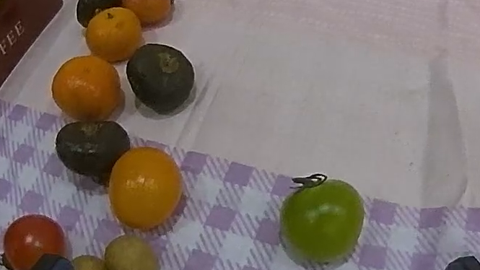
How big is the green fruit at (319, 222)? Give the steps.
True size ≈ 3.8 cm
Endpoints: (305, 262), (335, 180)
Size in pixels = √((335 − 305)² + (262 − 180)²) = 87 px
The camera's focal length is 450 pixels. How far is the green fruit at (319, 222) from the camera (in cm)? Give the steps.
Distance = focal length × true size / size in pixels = 450 × 3.8 / 87 = 19.7 cm
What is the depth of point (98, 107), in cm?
23.7
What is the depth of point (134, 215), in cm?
19.4
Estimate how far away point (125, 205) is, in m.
0.194
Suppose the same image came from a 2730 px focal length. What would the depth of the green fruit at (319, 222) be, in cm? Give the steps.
Distance = focal length × true size / size in pixels = 2730 × 3.8 / 87 = 119.2 cm
